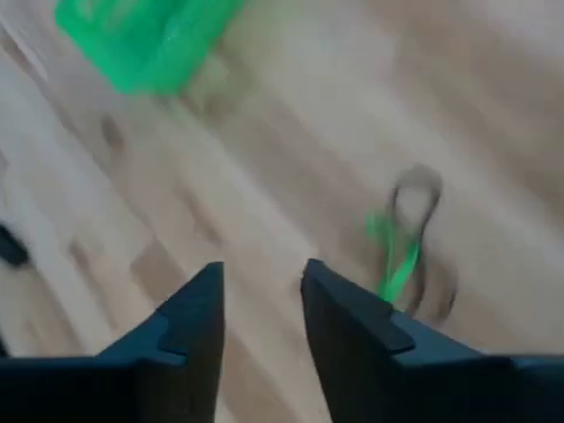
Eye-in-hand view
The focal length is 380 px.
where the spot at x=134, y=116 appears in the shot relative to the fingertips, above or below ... above
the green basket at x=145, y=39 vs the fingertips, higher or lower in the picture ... higher
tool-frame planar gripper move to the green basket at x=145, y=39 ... left by 3 inches, up by 3 inches
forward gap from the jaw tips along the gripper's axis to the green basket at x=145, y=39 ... 10 inches
